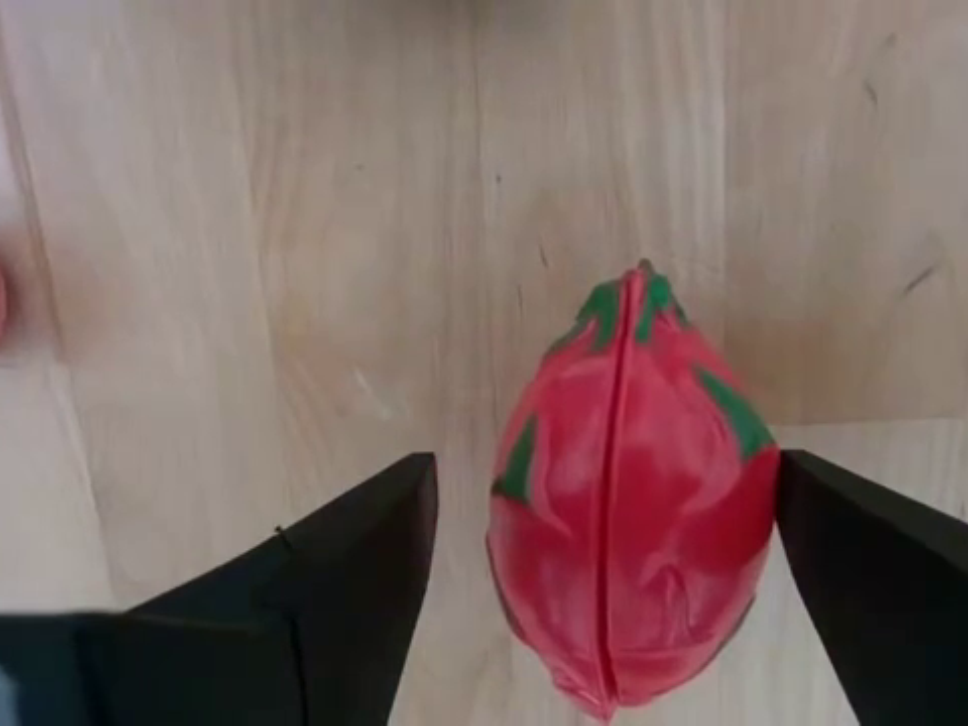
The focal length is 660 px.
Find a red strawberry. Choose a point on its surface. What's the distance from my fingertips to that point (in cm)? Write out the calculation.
Where the fingertips would meet: pixel (606, 478), depth ≈ 10.9 cm
Red strawberry: pixel (640, 454), depth ≈ 9.1 cm
Ahead = object depth − fingertip depth = 9.1 − 10.9 = -1.8 cm
Right of the fingertips ≈ 0.3 cm
Down from the fingertips ≈ -0.6 cm
Distance = √(ahead² + right² + down²) = √((-1.8)² + 0.3² + (-0.6)²) = 1.9 cm
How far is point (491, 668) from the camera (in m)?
0.148
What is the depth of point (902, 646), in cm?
7.3
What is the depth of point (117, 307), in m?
0.136
